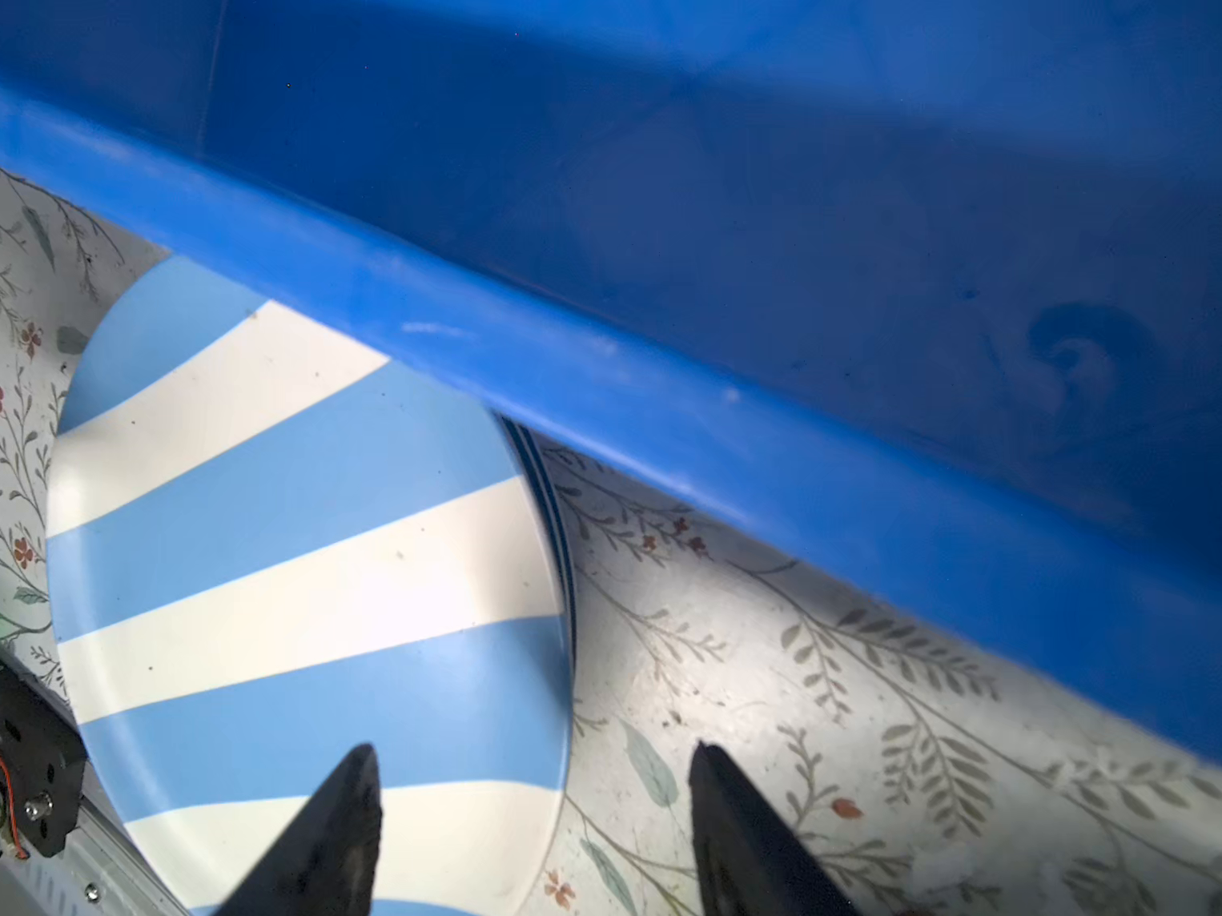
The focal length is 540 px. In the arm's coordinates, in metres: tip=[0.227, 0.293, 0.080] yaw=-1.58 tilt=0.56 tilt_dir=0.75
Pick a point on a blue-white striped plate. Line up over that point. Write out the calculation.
Blue-white striped plate: pixel (307, 595)
Going straight down, the gripper lands at: (572, 717)
Offset right in the picture ≈ -0.084 m
Offset up in the picture ≈ 0.012 m
Picture right, in the arm's axes = (cos(yaw), sin(yaw)) = (cos(-1.58), sin(-1.58)) = (-0.009, -1.000)
Picture up, in the arm's axes = (-sin(yaw), cos(yaw)) = (1.000, -0.009)
Move = offset right × picture right + offset up × picture up = -0.084 × (-0.009, -1.000) + 0.012 × (1.000, -0.009) = (0.013, 0.084) m
New position = tip + move = (0.227, 0.293) + (0.013, 0.084) = (0.240, 0.377) m
Length of the move = √(0.013² + 0.084²) = 0.085 m
Already lined up (within 0.02 m)? 0.085 ≥ 0.02, so no
